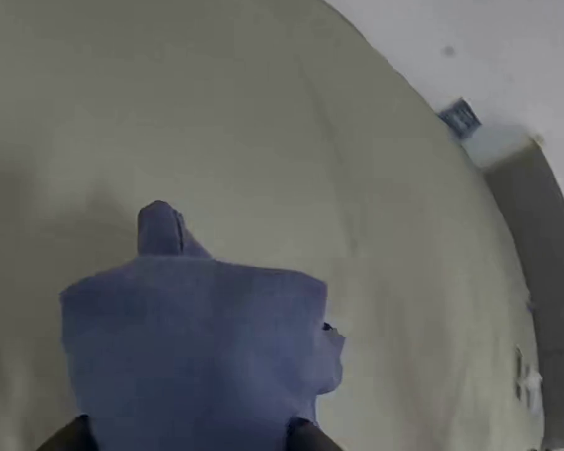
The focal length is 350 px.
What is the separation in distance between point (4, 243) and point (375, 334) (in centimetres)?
32.2

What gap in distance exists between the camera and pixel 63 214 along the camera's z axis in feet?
0.559

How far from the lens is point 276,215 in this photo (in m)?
0.295

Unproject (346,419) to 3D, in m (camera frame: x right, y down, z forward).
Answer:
(0.061, 0.158, 0.265)

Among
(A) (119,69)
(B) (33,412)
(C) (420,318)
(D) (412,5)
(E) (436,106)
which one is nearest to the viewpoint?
(B) (33,412)

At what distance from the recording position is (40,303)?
144 mm

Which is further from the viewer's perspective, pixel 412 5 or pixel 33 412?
pixel 412 5

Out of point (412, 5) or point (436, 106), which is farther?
point (436, 106)

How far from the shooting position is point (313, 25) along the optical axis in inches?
25.63

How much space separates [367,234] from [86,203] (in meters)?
0.299

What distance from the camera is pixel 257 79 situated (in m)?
0.373

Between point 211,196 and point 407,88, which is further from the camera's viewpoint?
point 407,88

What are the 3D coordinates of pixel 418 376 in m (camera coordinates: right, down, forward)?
(0.167, 0.168, 0.375)

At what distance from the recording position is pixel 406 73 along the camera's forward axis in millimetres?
1139

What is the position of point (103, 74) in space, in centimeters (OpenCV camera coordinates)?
(-12.8, -11.8, 22.9)

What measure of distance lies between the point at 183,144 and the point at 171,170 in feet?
0.095

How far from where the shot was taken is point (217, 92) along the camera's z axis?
1.023 ft

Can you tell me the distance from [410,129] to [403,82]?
364 millimetres

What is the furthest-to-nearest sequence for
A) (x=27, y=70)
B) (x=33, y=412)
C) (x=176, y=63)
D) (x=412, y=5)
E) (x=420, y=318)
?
1. (x=412, y=5)
2. (x=420, y=318)
3. (x=176, y=63)
4. (x=27, y=70)
5. (x=33, y=412)

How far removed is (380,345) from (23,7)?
1.466ft

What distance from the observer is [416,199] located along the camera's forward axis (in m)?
0.579

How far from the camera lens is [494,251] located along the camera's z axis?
96.0cm

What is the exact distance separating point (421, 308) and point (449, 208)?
384 mm
